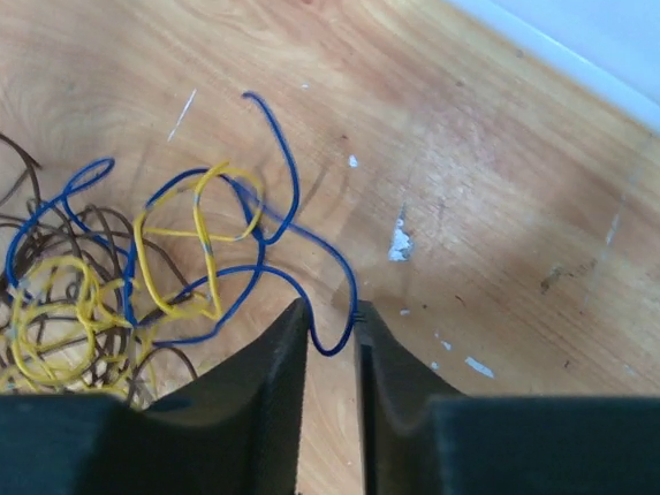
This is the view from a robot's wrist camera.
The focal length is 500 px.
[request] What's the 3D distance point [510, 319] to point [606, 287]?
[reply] 2.5 centimeters.
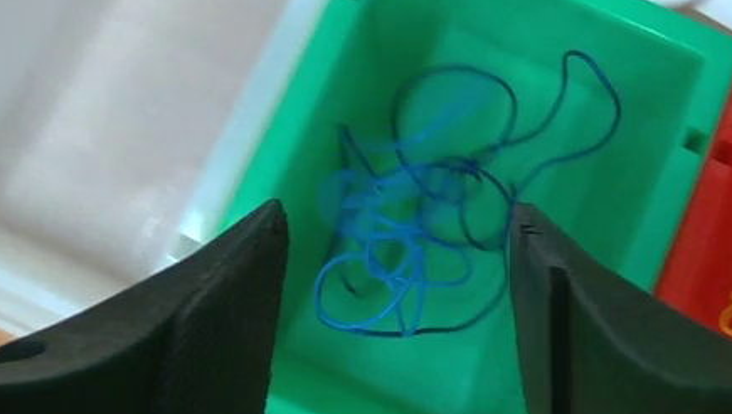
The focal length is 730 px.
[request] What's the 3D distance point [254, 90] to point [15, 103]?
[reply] 12.7 centimeters.
